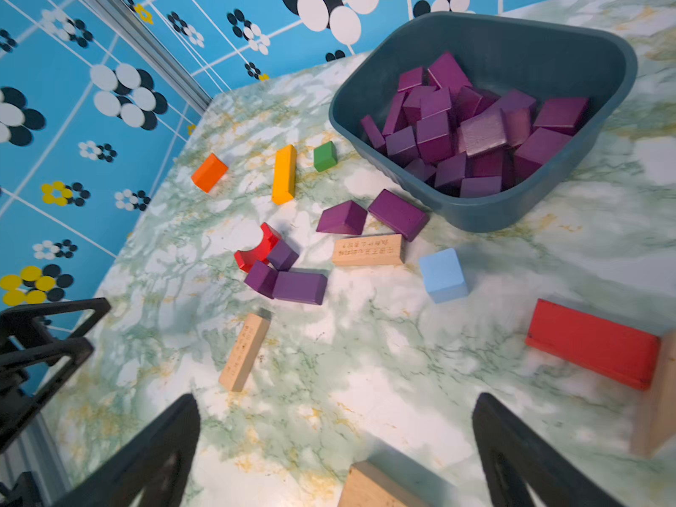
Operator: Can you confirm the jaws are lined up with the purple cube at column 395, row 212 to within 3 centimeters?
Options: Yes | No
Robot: No
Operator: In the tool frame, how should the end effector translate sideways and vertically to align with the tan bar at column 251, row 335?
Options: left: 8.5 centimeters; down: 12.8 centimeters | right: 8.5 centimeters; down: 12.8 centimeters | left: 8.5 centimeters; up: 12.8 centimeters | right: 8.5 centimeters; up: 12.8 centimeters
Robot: left: 8.5 centimeters; down: 12.8 centimeters
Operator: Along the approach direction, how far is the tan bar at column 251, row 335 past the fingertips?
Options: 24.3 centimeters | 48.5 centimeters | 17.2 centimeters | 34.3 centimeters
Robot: 17.2 centimeters
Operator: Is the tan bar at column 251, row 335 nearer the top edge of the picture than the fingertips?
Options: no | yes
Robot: yes
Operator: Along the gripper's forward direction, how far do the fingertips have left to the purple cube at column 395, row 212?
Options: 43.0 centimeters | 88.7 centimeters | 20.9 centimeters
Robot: 20.9 centimeters
